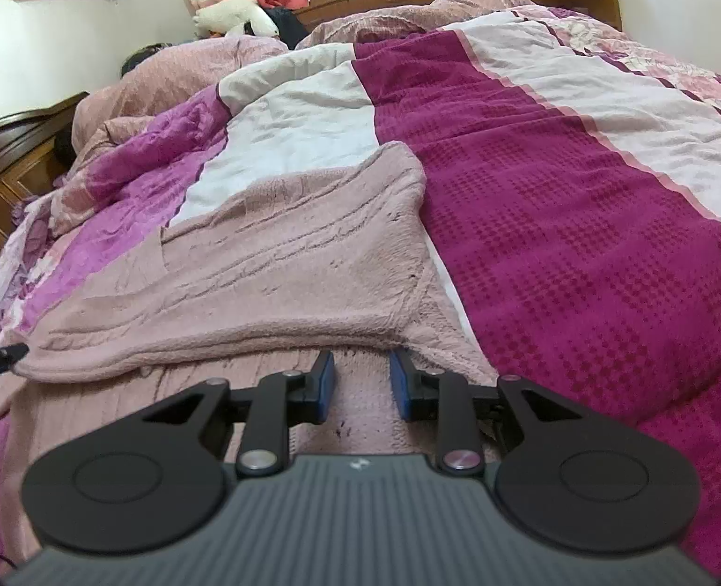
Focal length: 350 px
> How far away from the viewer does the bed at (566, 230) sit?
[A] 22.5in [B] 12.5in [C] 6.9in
C
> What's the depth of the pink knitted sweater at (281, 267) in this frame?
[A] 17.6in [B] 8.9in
B
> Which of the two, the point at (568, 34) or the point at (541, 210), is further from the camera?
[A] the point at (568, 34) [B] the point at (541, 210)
A
